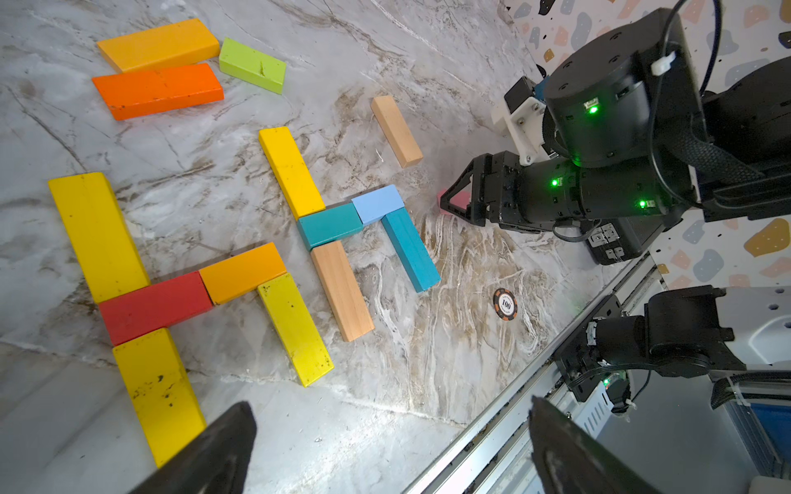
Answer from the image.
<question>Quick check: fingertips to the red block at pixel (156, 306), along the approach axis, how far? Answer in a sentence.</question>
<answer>The axial distance from the jaws to the red block at pixel (156, 306) is 10.2 cm.</answer>
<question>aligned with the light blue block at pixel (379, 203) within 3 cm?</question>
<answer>Yes</answer>
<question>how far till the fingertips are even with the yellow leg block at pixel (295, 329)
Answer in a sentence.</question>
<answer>To be level with the yellow leg block at pixel (295, 329), the gripper must still advance 12.4 cm.</answer>
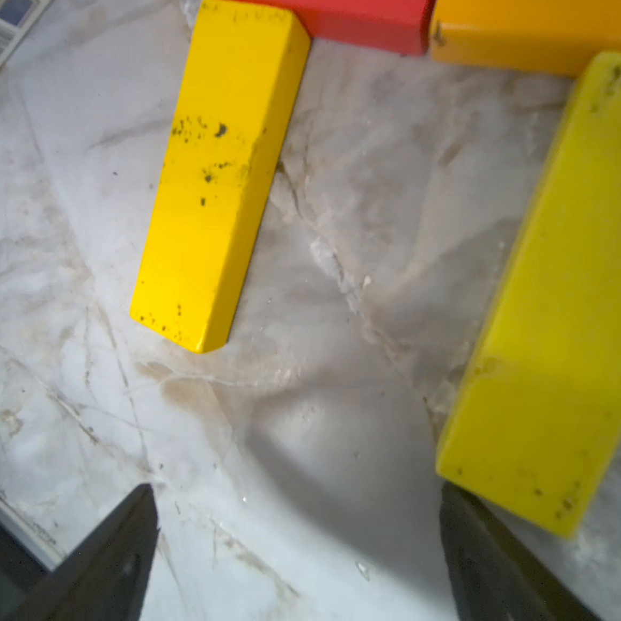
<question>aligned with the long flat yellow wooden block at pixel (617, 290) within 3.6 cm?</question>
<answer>No</answer>
